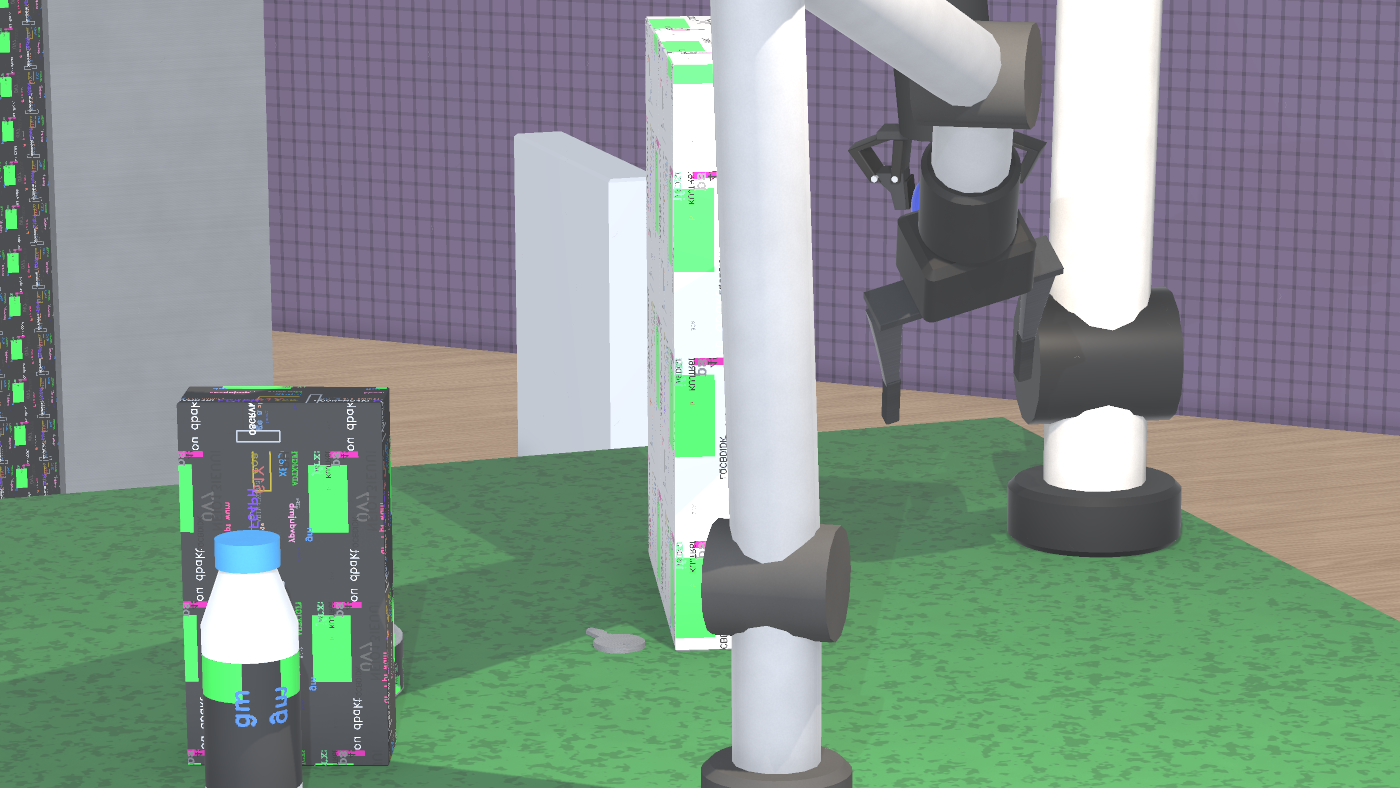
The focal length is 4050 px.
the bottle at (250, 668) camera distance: 1.85 m
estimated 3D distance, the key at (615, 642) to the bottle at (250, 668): 0.35 m
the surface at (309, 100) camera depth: 6.11 m
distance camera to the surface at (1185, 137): 5.53 m
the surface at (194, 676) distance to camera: 1.95 m
